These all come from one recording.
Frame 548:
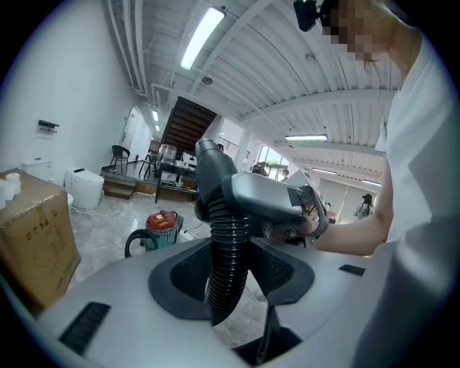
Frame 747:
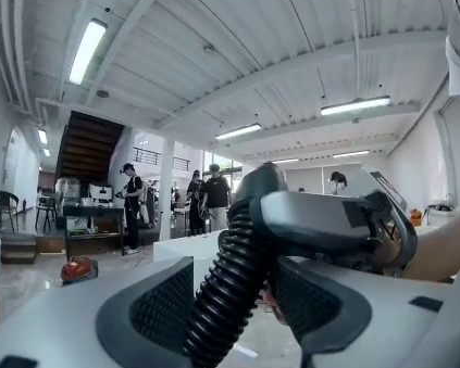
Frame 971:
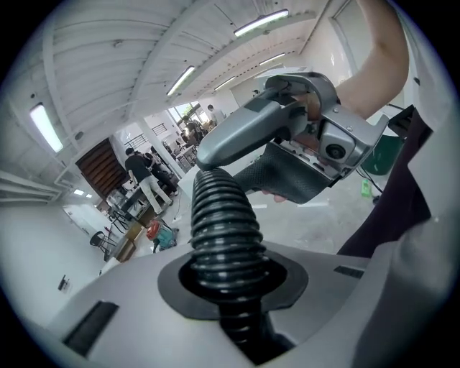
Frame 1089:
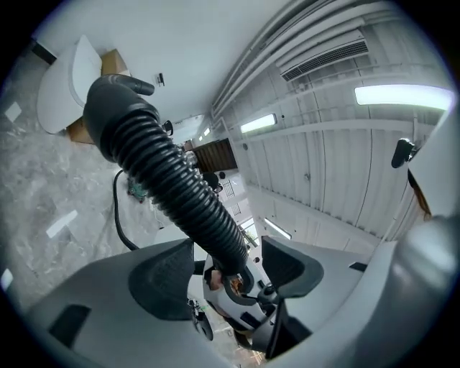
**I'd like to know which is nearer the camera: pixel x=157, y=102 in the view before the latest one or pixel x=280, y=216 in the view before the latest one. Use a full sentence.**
Of pixel x=157, y=102 in the view before the latest one and pixel x=280, y=216 in the view before the latest one, the camera is closer to pixel x=280, y=216 in the view before the latest one.

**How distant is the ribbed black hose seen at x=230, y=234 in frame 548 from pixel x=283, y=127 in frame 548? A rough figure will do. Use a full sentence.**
The segment joining pixel x=283, y=127 in frame 548 and the ribbed black hose seen at x=230, y=234 in frame 548 has a length of 374 centimeters.

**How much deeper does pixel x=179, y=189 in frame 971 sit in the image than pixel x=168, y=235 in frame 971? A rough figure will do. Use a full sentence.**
Behind pixel x=168, y=235 in frame 971, at a greater camera distance, sits pixel x=179, y=189 in frame 971, by 184 centimeters.

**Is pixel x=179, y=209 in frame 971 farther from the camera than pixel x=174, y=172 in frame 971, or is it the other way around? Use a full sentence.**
Between pixel x=179, y=209 in frame 971 and pixel x=174, y=172 in frame 971, the one lying at greater depth is pixel x=174, y=172 in frame 971.

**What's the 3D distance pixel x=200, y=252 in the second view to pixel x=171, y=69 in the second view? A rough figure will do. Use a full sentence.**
distance from pixel x=200, y=252 in the second view to pixel x=171, y=69 in the second view is roughly 244 centimeters

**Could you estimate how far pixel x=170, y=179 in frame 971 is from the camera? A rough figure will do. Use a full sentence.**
In camera coordinates, pixel x=170, y=179 in frame 971 has a depth of 341 centimeters.

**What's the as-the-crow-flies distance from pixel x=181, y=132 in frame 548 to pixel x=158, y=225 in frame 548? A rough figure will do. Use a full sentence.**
Taking depth into account, pixel x=181, y=132 in frame 548 and pixel x=158, y=225 in frame 548 are 381 centimeters apart.

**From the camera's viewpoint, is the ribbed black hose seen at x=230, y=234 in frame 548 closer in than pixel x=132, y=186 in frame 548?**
Yes.

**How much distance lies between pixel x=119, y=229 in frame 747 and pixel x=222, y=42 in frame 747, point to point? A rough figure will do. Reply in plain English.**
Straight-line distance, pixel x=119, y=229 in frame 747 to pixel x=222, y=42 in frame 747: 359 centimeters.

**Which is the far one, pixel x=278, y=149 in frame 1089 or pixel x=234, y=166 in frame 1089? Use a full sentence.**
Of pixel x=278, y=149 in frame 1089 and pixel x=234, y=166 in frame 1089, the one sitting further away is pixel x=234, y=166 in frame 1089.

